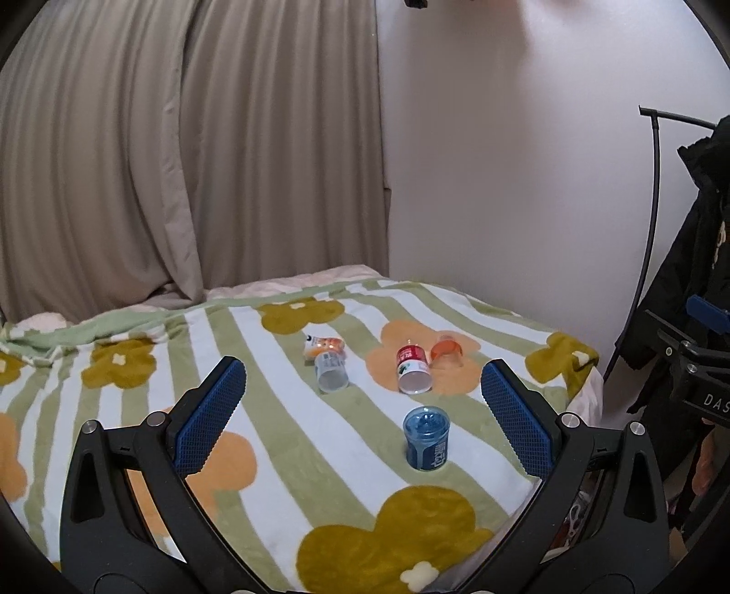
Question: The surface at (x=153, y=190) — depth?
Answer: 0.66 meters

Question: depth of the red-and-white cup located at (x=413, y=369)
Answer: 0.50 meters

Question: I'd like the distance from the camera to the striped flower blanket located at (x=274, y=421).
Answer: 0.43 meters

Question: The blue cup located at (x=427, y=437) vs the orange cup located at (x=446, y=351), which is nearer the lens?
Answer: The blue cup

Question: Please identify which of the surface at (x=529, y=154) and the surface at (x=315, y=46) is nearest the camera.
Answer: The surface at (x=529, y=154)

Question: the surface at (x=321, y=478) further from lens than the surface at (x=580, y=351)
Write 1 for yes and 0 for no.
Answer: 0

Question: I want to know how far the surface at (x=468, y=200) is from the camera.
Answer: 0.96 meters

